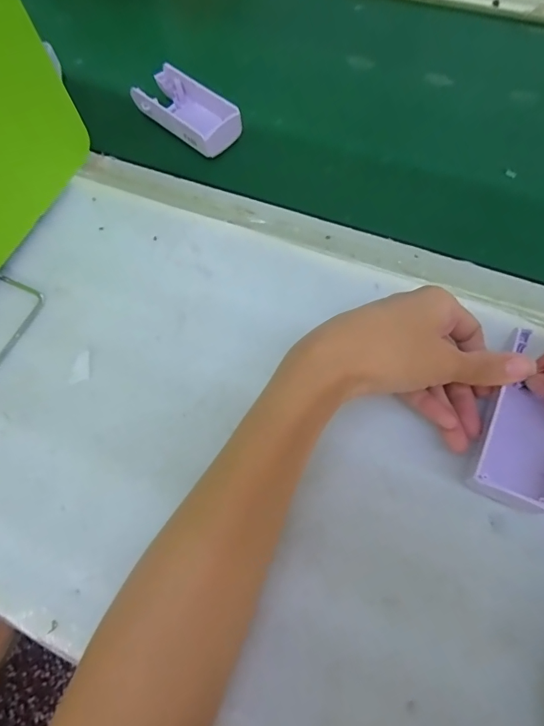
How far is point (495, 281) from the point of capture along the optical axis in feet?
1.029

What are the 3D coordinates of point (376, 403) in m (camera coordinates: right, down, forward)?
(0.065, 0.025, 0.265)

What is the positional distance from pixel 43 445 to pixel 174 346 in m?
0.107

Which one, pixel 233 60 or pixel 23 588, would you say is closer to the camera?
pixel 23 588

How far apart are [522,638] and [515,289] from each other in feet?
0.723

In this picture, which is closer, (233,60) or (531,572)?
(531,572)

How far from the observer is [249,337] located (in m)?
0.300

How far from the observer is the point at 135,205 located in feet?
1.166

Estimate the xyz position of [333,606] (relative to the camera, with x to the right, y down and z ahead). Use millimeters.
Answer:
(34, 136, 236)

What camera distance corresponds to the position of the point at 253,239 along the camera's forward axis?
13.06 inches

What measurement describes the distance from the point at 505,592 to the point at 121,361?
272 mm

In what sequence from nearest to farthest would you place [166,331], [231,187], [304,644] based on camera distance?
[304,644], [166,331], [231,187]

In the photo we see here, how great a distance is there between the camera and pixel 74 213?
353 millimetres

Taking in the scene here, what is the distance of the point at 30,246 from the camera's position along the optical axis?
345mm

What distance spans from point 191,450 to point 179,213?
0.195 metres

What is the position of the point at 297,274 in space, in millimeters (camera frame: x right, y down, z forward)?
(19, -66, 316)

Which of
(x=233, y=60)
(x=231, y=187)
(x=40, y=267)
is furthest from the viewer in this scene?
(x=233, y=60)

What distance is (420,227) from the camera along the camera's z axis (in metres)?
0.346

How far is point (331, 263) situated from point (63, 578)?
27.1 centimetres

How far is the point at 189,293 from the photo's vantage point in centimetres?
31.4

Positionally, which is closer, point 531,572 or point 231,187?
point 531,572

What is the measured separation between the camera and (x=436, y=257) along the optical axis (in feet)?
1.063

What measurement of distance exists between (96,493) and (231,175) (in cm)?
28.0
